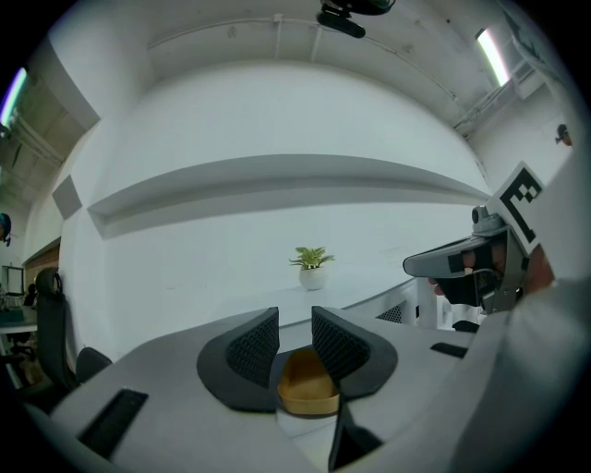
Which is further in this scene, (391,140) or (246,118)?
(391,140)

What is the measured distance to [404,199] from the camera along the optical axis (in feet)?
2.44

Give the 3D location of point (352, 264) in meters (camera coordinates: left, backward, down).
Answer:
(-0.259, -0.594, 0.122)

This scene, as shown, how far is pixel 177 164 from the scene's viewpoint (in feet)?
1.37

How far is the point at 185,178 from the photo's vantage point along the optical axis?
1.550 feet

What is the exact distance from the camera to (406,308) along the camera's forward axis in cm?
18.4

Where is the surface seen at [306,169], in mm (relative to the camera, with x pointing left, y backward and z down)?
(-52, -592, -308)

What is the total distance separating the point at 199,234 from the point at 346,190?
729 mm

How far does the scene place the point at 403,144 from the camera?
2.137 ft

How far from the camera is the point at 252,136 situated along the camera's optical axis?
1.604ft

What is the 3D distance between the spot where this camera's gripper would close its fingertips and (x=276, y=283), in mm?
451

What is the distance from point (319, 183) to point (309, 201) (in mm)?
123

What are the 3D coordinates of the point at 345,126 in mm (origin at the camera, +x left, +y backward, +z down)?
(-268, -591, -584)

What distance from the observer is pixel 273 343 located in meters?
0.10

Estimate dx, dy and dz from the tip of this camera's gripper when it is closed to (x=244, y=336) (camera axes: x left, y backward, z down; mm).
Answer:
(36, 45, 1)

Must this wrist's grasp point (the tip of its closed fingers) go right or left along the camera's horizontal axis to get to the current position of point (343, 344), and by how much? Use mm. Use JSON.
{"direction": "right", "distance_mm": 20}

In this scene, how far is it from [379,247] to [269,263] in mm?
540

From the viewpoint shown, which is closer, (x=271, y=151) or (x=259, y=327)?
(x=259, y=327)

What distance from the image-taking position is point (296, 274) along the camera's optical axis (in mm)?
552

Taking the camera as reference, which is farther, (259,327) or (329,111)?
(329,111)

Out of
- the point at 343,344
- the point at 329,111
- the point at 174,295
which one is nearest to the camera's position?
the point at 343,344

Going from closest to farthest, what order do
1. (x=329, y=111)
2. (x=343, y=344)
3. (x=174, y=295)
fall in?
(x=343, y=344) < (x=174, y=295) < (x=329, y=111)

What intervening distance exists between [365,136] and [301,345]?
0.88 meters

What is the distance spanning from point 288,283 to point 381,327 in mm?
498

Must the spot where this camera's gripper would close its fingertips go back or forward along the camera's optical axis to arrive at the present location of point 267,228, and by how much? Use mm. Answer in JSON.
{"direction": "forward", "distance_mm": 468}

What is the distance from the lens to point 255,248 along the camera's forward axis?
0.55 meters

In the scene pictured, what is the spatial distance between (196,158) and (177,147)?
0.498 feet
